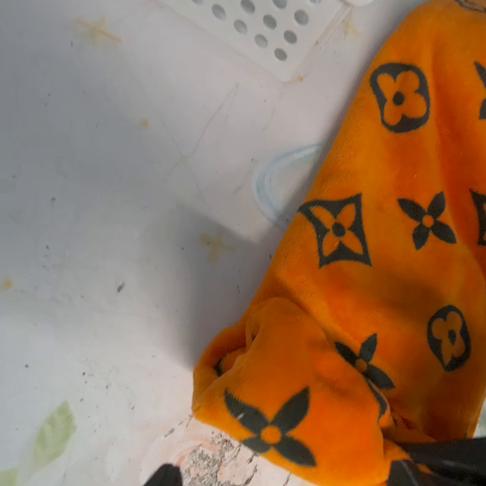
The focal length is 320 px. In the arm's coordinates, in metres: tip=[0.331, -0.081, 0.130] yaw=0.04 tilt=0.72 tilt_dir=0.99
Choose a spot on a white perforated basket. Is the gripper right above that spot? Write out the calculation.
White perforated basket: at (273, 20)
Going straight down, the gripper lands at: (230, 404)
Offset right in the image ≈ 0.028 m
Offset up in the image ≈ 0.207 m
Image right, in the arm's axes = (cos(yaw), sin(yaw)) = (cos(0.04), sin(0.04)) = (0.999, 0.040)
Image up, in the arm's axes = (-sin(yaw), cos(yaw)) = (-0.040, 0.999)
Move = offset right × image right + offset up × image up = 0.028 × (0.999, 0.040) + 0.207 × (-0.040, 0.999) = (0.020, 0.208) m
Target = tip + move = (0.331, -0.081) + (0.020, 0.208) = (0.351, 0.127) m
Length of the move = √(0.020² + 0.208²) = 0.209 m
Lined up (within 0.02 m)? 0.209 ≥ 0.02, so no
